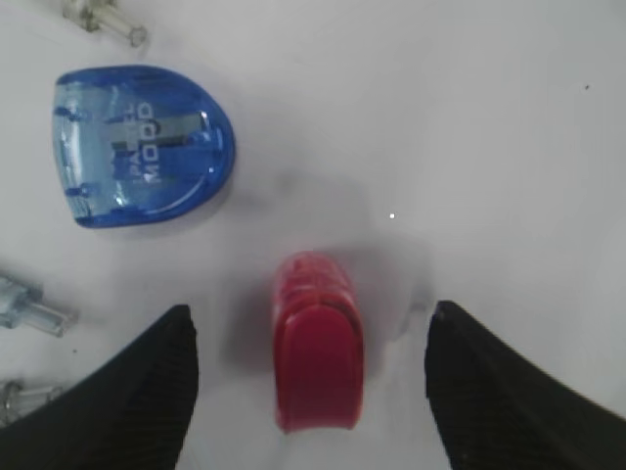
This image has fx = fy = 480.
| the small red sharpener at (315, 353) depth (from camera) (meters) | 0.099 |
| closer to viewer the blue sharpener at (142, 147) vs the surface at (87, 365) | blue sharpener at (142, 147) |
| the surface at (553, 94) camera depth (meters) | 0.135 |
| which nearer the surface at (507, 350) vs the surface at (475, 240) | surface at (507, 350) |
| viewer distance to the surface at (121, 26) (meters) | 0.120 |
